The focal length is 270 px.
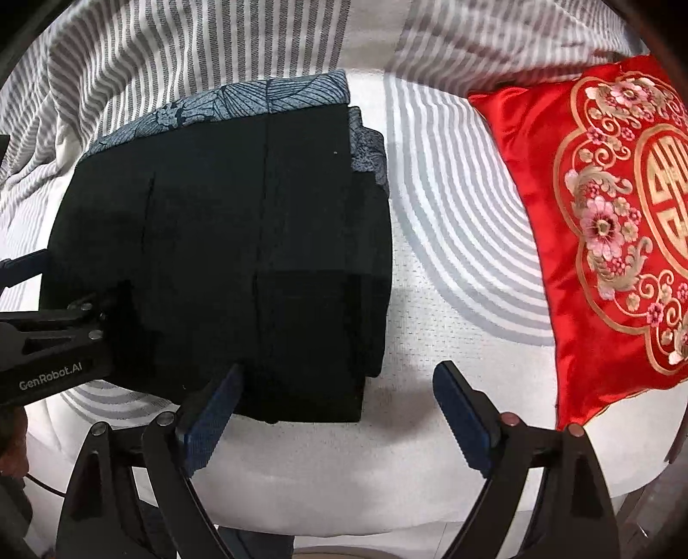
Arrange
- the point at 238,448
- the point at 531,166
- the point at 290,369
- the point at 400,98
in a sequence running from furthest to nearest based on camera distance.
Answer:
the point at 400,98 > the point at 531,166 > the point at 238,448 > the point at 290,369

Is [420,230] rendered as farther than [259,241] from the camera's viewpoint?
Yes

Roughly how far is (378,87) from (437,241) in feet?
0.624

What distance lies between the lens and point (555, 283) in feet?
0.603

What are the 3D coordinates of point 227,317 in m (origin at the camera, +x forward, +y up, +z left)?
(0.106, -0.011, 0.047)

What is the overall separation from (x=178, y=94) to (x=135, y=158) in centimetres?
15.6

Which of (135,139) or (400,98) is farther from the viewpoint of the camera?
(400,98)

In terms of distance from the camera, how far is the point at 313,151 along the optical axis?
0.386 feet

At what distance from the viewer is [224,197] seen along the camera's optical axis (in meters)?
0.113

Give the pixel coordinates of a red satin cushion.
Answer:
(602,224)

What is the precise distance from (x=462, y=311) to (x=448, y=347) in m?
0.030

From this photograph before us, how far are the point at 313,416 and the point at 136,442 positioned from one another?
0.076 metres

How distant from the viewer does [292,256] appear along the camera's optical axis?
4.35 inches

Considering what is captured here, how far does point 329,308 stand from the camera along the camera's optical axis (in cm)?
10.9

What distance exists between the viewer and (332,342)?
0.354 ft

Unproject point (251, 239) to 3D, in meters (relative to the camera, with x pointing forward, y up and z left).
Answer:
(0.111, 0.024, 0.038)

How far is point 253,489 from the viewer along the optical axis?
16.1cm

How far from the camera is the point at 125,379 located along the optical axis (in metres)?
0.109
